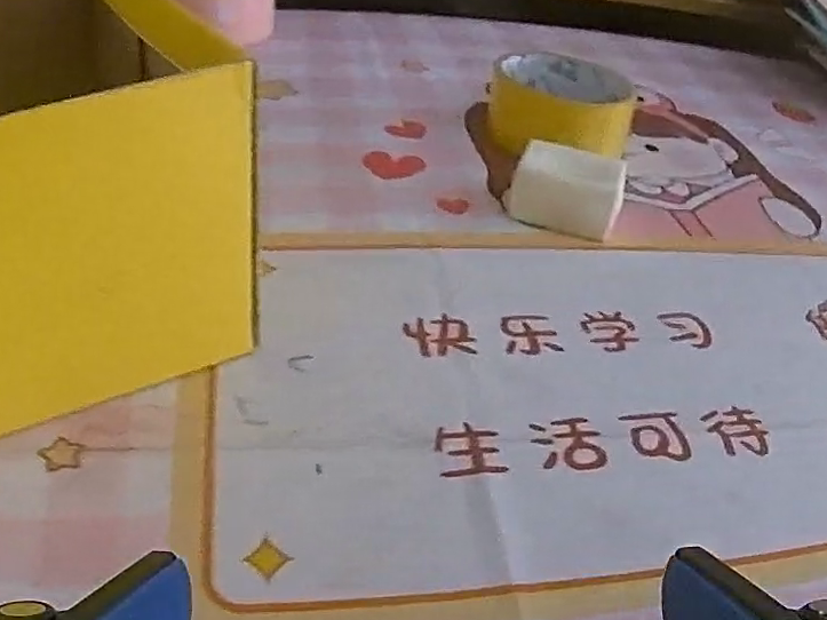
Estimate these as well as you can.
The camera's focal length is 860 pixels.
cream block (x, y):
[565, 188]
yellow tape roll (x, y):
[562, 102]
